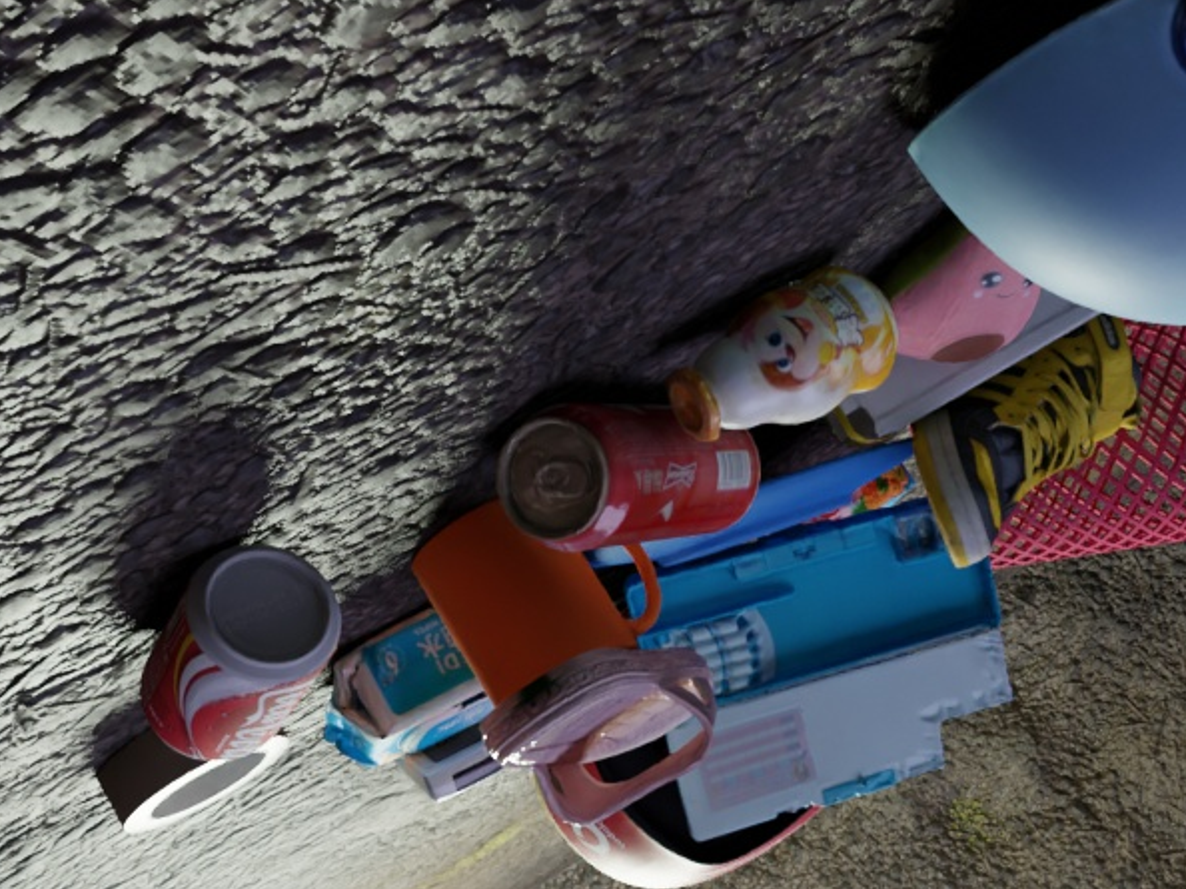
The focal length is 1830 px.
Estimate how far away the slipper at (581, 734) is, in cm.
92.5
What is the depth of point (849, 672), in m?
1.136
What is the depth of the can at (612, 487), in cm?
87.5
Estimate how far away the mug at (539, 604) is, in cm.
93.3
